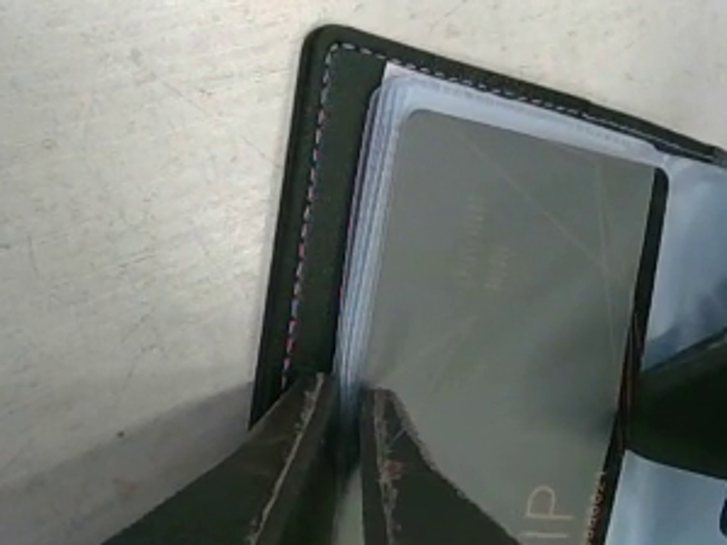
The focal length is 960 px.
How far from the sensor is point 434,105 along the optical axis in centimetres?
15.9

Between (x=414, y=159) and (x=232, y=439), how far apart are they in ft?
0.17

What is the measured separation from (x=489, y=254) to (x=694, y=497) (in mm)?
94

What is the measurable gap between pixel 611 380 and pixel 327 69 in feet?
0.29

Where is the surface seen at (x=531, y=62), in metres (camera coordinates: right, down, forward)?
(0.032, -0.040, 0.184)

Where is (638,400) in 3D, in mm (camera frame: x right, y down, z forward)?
(54, 25, 188)

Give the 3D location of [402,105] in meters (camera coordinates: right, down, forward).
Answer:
(0.006, -0.027, 0.155)

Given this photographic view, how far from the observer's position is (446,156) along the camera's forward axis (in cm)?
16.0

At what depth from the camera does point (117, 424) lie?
13.1cm

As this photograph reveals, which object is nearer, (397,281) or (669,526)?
(397,281)

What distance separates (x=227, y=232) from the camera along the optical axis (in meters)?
0.14

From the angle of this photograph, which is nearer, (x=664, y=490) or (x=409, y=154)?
(x=409, y=154)

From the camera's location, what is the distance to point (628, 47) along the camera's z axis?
20.7 centimetres

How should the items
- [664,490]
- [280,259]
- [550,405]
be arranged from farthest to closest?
[664,490], [550,405], [280,259]

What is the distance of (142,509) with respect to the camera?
135 mm

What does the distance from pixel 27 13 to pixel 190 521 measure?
0.216ft

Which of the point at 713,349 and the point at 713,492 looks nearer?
the point at 713,349

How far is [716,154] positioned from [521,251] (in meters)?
0.08

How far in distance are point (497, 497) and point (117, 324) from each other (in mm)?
82

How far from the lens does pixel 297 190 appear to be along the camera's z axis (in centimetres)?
14.7

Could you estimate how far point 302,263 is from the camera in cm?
14.9

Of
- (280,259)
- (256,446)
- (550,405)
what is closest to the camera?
(256,446)

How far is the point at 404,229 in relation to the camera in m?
0.16
